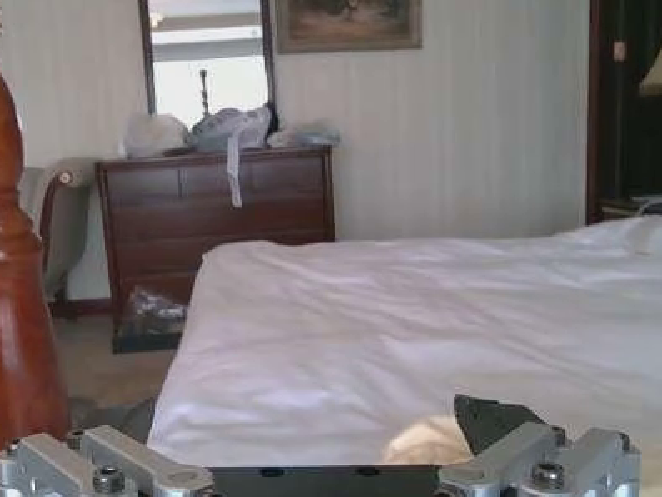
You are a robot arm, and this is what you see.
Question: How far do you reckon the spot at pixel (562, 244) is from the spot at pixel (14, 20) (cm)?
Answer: 310.1

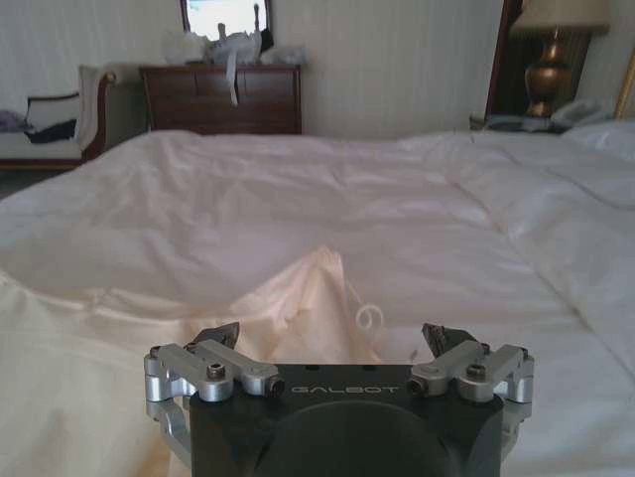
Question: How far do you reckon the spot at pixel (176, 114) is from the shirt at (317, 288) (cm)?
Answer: 288.2

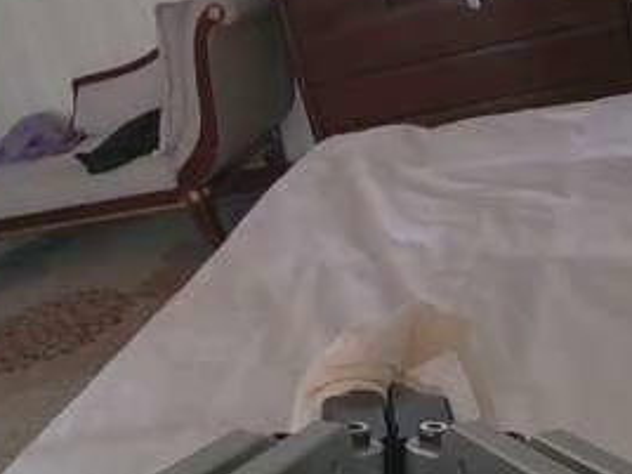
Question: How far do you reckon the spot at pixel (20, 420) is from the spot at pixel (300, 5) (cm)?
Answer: 160.2

